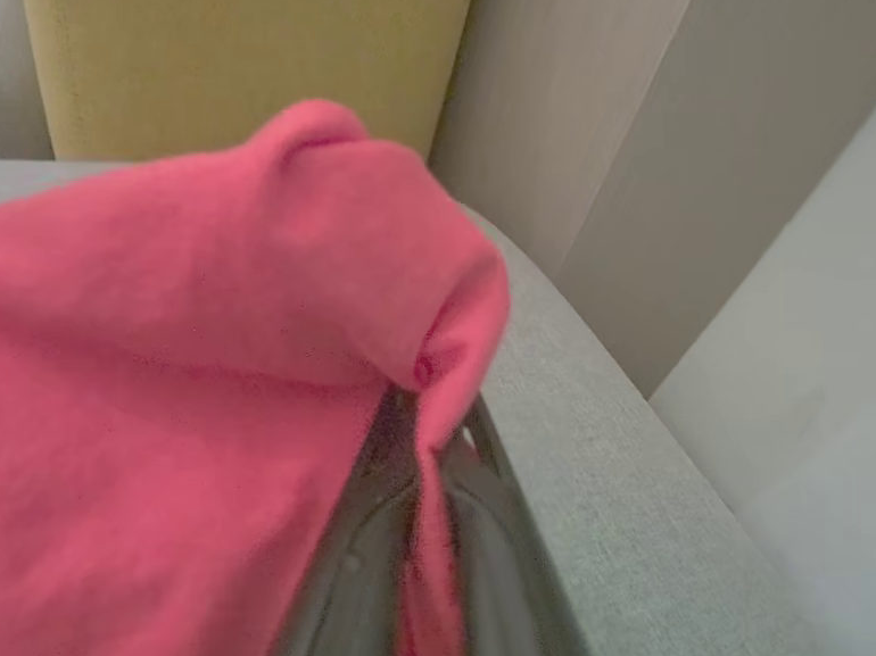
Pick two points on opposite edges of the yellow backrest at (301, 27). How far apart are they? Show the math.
Real size ≈ 30.5 cm
Opposite edges: (29, 27), (464, 27)
Size in the image = 464 − 29 = 435 px
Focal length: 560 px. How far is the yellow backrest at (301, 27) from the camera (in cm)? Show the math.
Depth = focal length × real size ÷ size in the image = 560 × 30.5 ÷ 435 = 39.3 cm
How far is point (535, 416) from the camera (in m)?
0.251
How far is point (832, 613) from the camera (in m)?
0.491
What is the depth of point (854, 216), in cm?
44.1
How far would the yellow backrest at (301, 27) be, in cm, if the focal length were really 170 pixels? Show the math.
Depth = focal length × real size ÷ size in the image = 170 × 30.5 ÷ 435 = 11.9 cm
